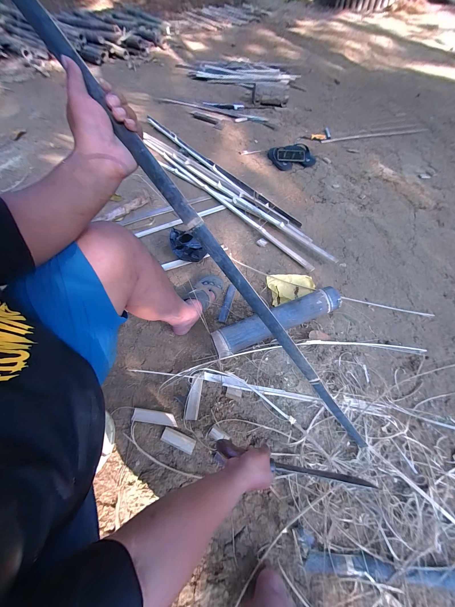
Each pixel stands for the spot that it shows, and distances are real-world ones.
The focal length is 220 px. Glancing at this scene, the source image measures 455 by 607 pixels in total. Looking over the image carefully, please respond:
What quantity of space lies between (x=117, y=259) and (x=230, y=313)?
50.3 centimetres

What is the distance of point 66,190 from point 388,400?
0.92 metres

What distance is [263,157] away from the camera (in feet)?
4.53

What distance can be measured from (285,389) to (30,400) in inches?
25.47

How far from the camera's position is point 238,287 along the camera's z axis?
418 millimetres

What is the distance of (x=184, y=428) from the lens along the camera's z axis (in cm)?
64.7

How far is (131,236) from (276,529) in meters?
0.77

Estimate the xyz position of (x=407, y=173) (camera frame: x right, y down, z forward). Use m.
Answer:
(1.089, -0.782, 1.302)

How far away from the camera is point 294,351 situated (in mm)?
475

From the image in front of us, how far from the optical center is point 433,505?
54.8cm

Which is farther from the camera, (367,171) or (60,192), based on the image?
(367,171)

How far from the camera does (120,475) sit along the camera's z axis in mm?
591

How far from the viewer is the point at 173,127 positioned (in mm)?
1489

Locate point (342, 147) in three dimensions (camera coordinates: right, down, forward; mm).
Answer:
(789, -1070, 1476)

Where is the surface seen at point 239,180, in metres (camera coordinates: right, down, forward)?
(0.067, -0.699, 1.226)

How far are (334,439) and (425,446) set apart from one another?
0.26 m

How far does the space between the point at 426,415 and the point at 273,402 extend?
45.4 centimetres

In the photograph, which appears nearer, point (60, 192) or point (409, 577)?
point (60, 192)

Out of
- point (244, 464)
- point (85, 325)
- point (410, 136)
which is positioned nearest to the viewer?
point (85, 325)

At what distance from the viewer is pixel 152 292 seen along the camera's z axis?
51.2 cm

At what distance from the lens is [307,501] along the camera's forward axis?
1.803 feet

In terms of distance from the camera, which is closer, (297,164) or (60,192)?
(60,192)

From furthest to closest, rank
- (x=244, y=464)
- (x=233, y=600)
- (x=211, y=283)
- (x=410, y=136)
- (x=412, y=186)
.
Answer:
(x=410, y=136) > (x=412, y=186) > (x=211, y=283) > (x=233, y=600) > (x=244, y=464)
